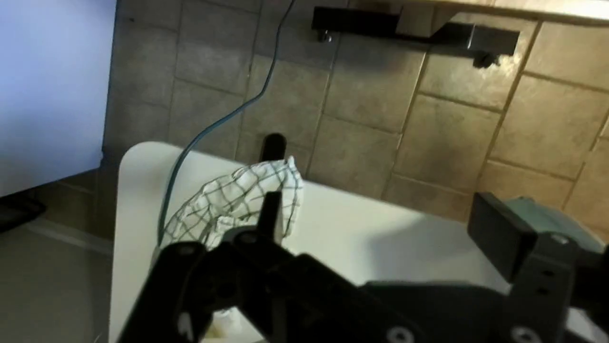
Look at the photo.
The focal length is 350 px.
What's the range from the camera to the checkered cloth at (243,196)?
63.9 cm
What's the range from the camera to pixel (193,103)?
142.5 cm
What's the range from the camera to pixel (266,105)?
136.7 cm
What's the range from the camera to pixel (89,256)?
151.5 cm
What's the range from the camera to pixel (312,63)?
129.4 cm
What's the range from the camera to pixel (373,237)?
62.6 cm
